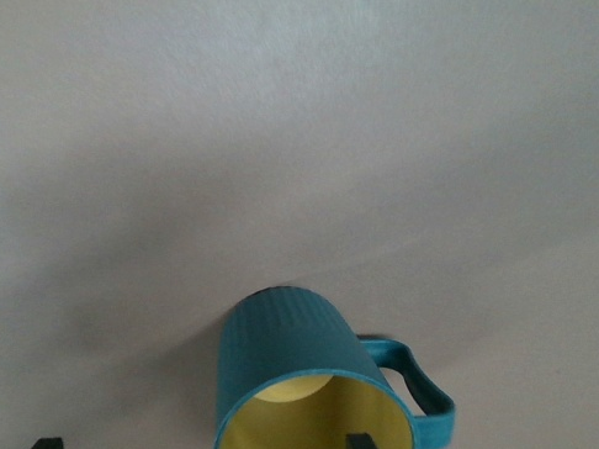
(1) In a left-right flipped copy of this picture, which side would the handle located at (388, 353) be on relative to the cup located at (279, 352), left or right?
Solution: left
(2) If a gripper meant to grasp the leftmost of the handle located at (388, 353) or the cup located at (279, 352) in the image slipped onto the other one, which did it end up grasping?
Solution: the handle
